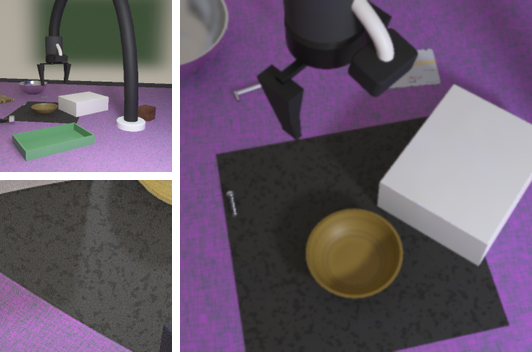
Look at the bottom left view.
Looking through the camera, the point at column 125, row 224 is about 18.2 centimeters away.
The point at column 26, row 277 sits 18.5 centimeters from the camera.
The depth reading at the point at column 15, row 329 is 19.4 centimeters.
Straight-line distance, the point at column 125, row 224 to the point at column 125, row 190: 2.6 centimeters.
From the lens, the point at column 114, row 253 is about 18.6 centimeters away.
